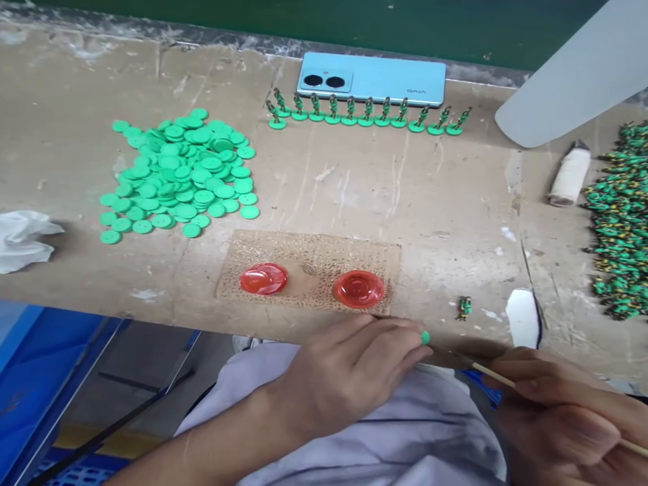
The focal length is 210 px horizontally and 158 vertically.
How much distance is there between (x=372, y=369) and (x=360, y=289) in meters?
0.081

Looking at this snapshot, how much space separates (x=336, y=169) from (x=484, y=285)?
0.210 meters

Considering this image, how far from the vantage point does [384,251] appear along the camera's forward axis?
0.644 ft

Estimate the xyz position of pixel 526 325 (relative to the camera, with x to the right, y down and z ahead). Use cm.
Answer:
(18.7, 10.1, 18.2)

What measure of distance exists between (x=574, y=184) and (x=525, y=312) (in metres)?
0.174

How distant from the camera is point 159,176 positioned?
21.3cm

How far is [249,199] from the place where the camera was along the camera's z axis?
0.215 metres

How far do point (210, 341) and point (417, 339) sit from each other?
0.906 meters

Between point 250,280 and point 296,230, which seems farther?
point 296,230

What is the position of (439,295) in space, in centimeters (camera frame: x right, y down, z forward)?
(10.8, 6.5, 19.0)

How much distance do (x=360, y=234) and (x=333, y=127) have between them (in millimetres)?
161

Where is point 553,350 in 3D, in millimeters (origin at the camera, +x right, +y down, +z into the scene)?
(203, 126, 173)

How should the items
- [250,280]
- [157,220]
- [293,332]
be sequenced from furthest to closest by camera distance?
[157,220], [293,332], [250,280]

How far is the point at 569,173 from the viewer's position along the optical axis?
0.650 ft

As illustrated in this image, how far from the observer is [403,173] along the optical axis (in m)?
0.219

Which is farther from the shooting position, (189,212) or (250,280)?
(189,212)

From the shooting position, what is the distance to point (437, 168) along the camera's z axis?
21.9 centimetres

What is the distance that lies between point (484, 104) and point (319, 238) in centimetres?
27.9

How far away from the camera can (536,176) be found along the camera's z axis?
0.211m

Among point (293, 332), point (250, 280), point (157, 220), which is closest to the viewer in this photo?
point (250, 280)

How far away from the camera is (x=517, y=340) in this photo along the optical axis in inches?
7.05

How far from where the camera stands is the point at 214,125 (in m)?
0.233
